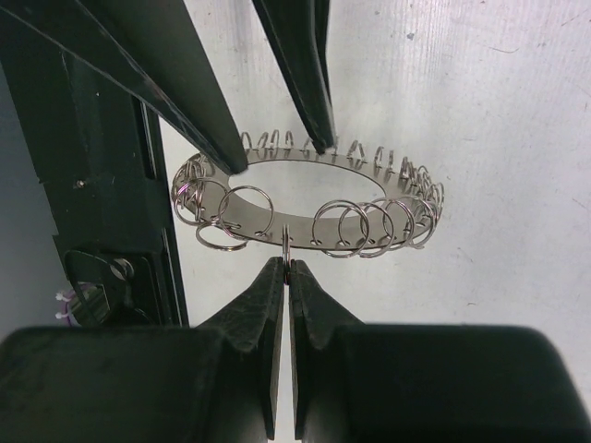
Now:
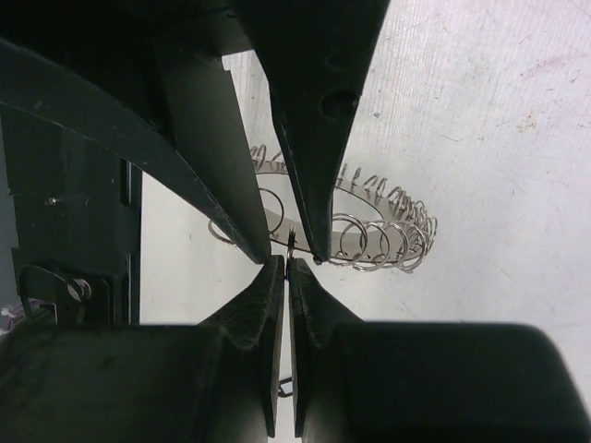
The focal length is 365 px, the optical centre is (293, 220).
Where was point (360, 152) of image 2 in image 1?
[394, 85]
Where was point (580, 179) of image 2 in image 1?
out of view
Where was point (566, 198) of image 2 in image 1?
out of view
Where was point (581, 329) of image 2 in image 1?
out of view
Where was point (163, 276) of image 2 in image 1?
[201, 247]
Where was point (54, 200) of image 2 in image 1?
[81, 183]
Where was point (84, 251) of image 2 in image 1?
[119, 231]
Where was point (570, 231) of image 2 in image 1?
out of view
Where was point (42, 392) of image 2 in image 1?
on the gripper
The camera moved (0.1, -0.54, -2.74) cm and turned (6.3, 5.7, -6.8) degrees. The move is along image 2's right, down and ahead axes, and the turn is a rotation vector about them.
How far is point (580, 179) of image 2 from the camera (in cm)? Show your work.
Same point in image 1: out of view, so can't triangulate
Depth by eye ≈ 31.8 cm
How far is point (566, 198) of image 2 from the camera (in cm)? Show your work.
Same point in image 1: out of view, so can't triangulate
Depth by eye ≈ 32.5 cm
